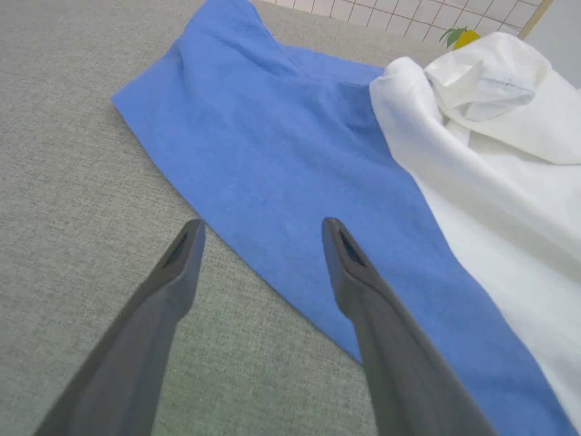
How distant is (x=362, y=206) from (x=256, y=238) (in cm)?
6.3

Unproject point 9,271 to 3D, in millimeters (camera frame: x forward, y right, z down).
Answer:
(117, -127, 25)

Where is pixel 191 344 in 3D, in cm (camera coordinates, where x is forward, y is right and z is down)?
(12.1, -4.2, 5.3)

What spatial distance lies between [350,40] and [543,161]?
0.656ft

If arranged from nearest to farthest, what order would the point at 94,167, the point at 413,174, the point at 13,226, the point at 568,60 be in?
the point at 13,226 → the point at 94,167 → the point at 413,174 → the point at 568,60

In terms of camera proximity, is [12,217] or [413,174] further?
[413,174]

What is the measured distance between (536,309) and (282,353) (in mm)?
132

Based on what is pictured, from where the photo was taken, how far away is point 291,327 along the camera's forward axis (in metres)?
0.134

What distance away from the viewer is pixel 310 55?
0.238m

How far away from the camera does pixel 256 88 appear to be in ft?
0.640

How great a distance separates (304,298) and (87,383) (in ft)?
0.327

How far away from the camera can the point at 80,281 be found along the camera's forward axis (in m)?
0.122

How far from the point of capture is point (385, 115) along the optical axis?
17.9 cm

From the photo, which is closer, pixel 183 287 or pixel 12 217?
pixel 183 287

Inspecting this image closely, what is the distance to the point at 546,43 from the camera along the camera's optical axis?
0.900 m

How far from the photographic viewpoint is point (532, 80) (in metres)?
0.199

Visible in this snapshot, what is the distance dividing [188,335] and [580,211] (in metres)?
0.235

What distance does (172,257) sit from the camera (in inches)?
3.44

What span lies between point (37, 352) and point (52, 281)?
30 millimetres

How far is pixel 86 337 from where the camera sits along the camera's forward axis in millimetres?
113

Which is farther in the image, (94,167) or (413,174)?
(413,174)

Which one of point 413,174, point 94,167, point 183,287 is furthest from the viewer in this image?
point 413,174

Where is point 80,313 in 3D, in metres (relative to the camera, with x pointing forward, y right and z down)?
(0.116, -0.090, 0.041)
